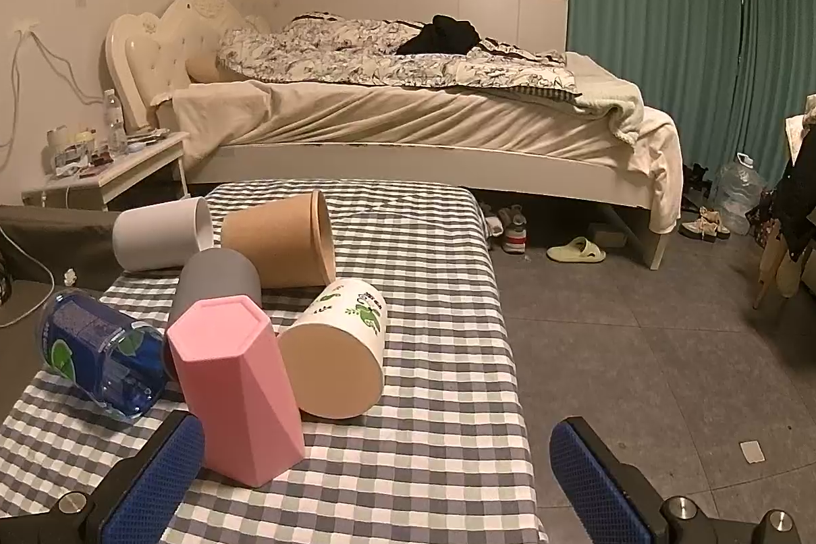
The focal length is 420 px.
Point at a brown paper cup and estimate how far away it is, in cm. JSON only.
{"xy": [279, 244], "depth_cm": 32.4}
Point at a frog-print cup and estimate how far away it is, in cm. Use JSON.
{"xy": [339, 349], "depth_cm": 22.9}
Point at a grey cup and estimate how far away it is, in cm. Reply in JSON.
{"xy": [218, 281], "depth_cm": 27.0}
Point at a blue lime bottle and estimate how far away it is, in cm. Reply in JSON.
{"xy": [103, 356], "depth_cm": 21.1}
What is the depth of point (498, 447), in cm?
23.5
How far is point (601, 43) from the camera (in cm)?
213.1
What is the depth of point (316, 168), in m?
1.334
